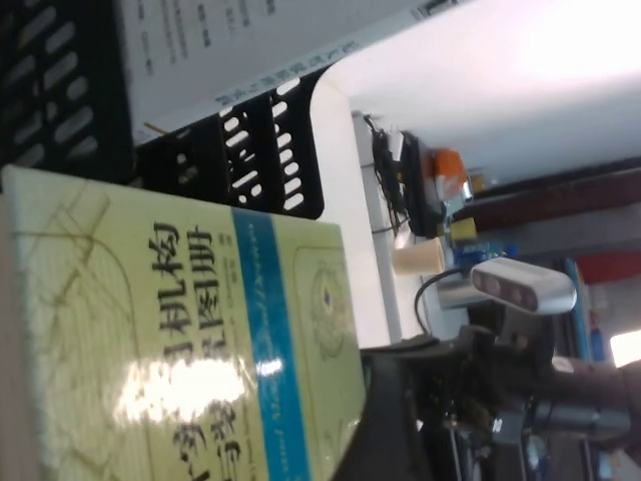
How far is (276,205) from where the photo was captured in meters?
0.449

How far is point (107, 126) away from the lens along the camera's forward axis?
258 mm

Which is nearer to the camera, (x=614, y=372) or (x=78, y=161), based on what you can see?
(x=78, y=161)

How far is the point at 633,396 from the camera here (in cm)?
42.7

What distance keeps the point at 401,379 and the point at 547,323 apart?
0.347 metres

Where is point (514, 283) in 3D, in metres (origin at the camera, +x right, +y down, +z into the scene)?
(0.129, 0.023, 0.398)

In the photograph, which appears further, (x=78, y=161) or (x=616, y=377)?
(x=616, y=377)

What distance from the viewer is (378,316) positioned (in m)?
1.070

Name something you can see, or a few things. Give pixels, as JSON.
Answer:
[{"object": "stand", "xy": [61, 89]}, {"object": "book", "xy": [180, 341]}]

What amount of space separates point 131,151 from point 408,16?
0.123 meters

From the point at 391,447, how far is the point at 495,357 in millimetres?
347

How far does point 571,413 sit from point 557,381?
2.8cm

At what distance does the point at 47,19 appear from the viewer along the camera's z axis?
0.277 meters

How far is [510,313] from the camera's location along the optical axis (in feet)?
1.383

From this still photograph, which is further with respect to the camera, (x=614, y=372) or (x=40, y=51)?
(x=614, y=372)

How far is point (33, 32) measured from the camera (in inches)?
11.07

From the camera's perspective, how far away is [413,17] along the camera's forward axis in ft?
0.677

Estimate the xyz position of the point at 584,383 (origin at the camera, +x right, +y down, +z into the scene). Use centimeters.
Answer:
(18.9, 9.5, 43.1)
